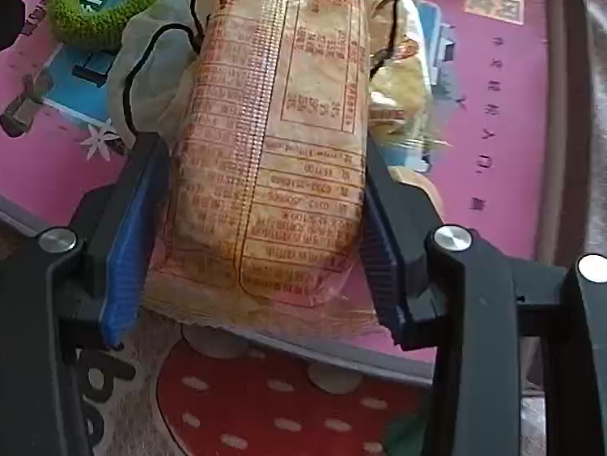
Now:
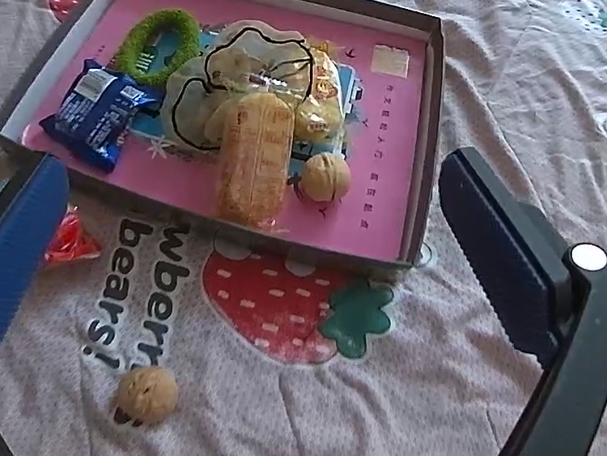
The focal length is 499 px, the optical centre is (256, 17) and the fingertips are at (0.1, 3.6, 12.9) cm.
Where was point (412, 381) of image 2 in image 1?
out of view
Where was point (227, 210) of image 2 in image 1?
[215, 268]
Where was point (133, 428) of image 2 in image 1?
out of view
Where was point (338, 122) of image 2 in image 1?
[419, 104]
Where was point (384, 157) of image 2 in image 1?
[495, 167]
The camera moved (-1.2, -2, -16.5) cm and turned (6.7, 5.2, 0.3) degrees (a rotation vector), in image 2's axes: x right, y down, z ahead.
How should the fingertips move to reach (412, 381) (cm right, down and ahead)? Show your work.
Same point in image 1: out of view, so can't triangulate
Depth ≈ 22.6 cm
Right of the camera ≈ 9.2 cm
Down from the camera ≈ 21.5 cm
Offset = (right, down, depth) − fingertips = (9.2, 21.5, 22.6) − (0.1, 3.6, 12.9) = (9.1, 17.9, 9.7) cm
Is that point where the fingertips would close? no
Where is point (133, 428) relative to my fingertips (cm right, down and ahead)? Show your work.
Same point in image 1: out of view, so can't triangulate
Depth ≈ 19.7 cm
Right of the camera ≈ -6.7 cm
Down from the camera ≈ 22.5 cm
Offset = (right, down, depth) − fingertips = (-6.7, 22.5, 19.7) − (0.1, 3.6, 12.9) = (-6.8, 18.9, 6.8) cm
Is that point where the fingertips would close? no
